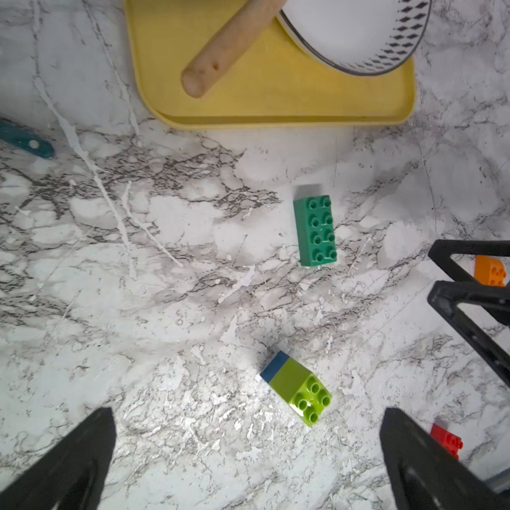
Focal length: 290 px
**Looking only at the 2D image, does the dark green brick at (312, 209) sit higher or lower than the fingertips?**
Higher

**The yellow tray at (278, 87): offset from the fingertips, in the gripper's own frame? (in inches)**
Right 1.3 inches; up 4.0 inches; forward 9.8 inches

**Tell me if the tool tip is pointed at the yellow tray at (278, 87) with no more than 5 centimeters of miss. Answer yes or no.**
No

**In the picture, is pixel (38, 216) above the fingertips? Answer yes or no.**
Yes

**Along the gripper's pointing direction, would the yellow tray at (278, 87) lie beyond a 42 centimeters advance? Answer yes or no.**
No

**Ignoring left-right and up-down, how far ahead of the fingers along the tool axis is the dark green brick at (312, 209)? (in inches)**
~7.7 inches

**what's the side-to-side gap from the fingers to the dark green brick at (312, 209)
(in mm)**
Right 65 millimeters

